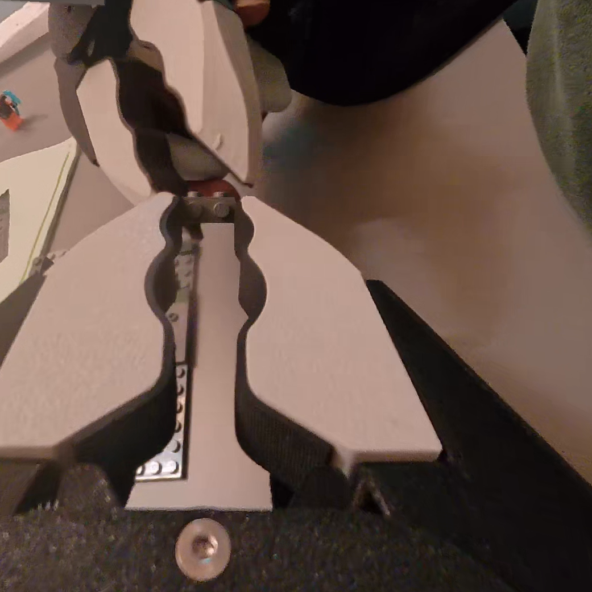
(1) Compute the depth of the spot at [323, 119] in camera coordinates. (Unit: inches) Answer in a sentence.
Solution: From where the picture was taken, the spot at [323, 119] is about 11.0 in away.
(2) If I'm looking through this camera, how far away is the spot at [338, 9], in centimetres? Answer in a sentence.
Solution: From the lens, the spot at [338, 9] is about 30.8 cm away.
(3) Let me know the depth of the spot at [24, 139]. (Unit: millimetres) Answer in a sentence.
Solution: The range from the camera to the spot at [24, 139] is 372 mm.
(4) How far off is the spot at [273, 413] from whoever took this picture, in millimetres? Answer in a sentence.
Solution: The spot at [273, 413] appears at a camera distance of 72 mm.
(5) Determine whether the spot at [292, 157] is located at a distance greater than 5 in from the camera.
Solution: yes
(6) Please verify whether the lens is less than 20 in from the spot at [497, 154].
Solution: yes
